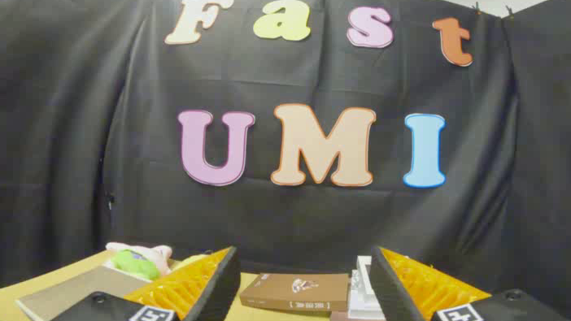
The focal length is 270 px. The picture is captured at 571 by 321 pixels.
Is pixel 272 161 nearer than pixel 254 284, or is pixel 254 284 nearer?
pixel 254 284

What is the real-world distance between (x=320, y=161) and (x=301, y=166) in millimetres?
72

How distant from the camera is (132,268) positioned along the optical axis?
568 mm

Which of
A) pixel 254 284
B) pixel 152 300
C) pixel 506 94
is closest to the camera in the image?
pixel 152 300

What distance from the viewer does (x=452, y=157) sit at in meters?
0.864

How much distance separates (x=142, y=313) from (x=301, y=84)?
986 millimetres

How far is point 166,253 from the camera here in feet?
2.537

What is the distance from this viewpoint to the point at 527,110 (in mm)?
742

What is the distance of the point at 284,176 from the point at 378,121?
41.2 centimetres

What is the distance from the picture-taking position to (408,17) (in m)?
0.940

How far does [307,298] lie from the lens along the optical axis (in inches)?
21.45

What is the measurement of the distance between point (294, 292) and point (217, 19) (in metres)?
1.266

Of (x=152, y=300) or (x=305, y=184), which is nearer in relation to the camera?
(x=152, y=300)

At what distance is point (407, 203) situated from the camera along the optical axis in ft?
2.878

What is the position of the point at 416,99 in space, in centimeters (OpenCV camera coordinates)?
(49.4, -26.5, 90.6)

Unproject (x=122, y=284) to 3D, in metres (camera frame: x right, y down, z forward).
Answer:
(-0.314, 0.268, 0.380)

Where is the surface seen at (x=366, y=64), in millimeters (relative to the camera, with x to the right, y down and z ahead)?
(311, -431, 949)

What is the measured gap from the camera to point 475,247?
0.818 metres

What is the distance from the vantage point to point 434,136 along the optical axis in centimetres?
88.4

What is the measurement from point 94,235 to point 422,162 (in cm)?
135.9

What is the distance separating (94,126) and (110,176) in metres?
0.250

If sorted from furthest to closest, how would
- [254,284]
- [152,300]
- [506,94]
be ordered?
[506,94] → [254,284] → [152,300]
